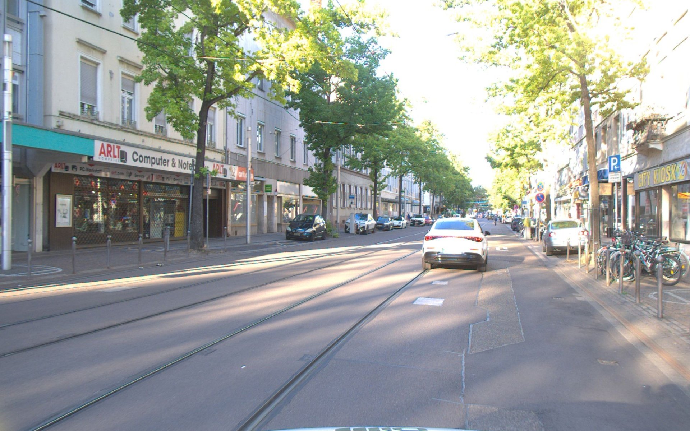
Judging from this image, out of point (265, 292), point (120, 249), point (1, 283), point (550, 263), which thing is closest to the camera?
point (265, 292)

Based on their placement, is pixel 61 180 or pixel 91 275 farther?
pixel 61 180

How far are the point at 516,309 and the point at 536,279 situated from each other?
15.6 ft

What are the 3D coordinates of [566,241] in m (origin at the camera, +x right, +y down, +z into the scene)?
(8.62, 1.12, 23.21)

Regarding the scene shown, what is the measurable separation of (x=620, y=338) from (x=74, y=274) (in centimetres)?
1332

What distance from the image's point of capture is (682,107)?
2327 centimetres

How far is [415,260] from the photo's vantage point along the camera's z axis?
65.3ft

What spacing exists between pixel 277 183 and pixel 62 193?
73.3 ft

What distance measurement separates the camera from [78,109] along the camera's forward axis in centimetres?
2271

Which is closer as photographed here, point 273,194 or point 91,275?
point 91,275

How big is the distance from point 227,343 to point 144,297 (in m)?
4.59

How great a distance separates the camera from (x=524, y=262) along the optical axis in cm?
2034

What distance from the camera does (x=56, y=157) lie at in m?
20.6

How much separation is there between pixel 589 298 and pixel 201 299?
7610 millimetres

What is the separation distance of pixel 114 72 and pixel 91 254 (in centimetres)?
839

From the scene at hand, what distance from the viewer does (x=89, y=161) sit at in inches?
822

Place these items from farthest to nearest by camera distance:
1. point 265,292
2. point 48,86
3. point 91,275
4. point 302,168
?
point 302,168
point 48,86
point 91,275
point 265,292

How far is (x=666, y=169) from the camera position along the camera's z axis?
24052mm

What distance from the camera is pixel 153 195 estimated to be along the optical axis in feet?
90.9

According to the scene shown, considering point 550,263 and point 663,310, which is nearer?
point 663,310

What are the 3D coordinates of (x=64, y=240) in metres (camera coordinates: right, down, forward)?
(-10.78, 1.01, 21.82)

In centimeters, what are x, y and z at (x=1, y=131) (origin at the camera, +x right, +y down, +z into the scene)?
(-989, -216, 1643)

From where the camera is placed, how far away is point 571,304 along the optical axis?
33.9ft
